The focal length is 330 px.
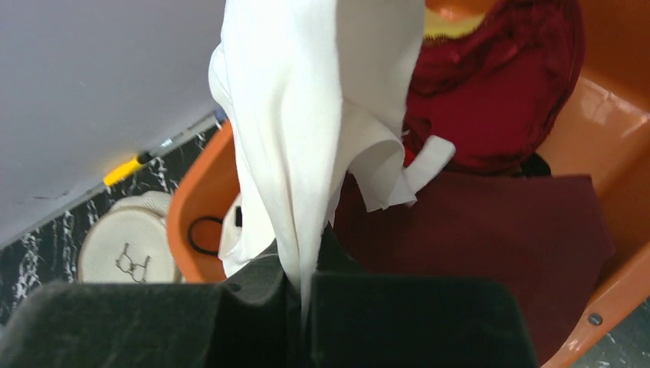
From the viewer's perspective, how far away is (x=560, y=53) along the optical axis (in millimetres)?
205

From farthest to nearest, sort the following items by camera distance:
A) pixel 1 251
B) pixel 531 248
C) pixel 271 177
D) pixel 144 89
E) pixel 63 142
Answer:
1. pixel 1 251
2. pixel 63 142
3. pixel 144 89
4. pixel 531 248
5. pixel 271 177

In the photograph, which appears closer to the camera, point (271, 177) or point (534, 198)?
point (271, 177)

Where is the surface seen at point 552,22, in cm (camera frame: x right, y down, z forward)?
(14.5, -10.5, 21.0)

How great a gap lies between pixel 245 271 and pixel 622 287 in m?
0.187

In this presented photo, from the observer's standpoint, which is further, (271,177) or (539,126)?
(539,126)

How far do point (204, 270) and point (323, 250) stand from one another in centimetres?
21.4

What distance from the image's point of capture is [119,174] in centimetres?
51.3

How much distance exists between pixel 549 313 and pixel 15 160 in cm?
61.1

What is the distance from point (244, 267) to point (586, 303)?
16.1 centimetres

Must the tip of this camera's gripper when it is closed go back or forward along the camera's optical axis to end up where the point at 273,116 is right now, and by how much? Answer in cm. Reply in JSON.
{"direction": "back", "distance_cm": 5.6}

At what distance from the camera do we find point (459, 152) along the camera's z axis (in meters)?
0.215

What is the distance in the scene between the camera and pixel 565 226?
15.9 centimetres

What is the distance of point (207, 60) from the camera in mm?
388

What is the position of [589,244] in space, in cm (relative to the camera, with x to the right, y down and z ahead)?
(12.4, 2.7, 15.4)

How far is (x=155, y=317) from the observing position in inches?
1.22

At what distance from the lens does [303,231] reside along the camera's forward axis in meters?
0.091

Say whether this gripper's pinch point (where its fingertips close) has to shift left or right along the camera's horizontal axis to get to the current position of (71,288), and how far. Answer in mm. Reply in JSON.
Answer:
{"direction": "left", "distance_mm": 18}

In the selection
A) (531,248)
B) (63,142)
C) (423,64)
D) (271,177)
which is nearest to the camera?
(271,177)

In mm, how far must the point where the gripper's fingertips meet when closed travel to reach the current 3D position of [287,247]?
57

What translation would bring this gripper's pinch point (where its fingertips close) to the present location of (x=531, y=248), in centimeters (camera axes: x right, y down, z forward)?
(11.0, 1.2, 1.4)

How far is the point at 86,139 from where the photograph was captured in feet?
1.474

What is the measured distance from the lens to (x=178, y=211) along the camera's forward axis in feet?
0.971

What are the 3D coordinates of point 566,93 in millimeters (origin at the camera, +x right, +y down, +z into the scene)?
(143, -56, 196)

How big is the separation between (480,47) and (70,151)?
52.2cm

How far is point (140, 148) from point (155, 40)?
8.22 inches
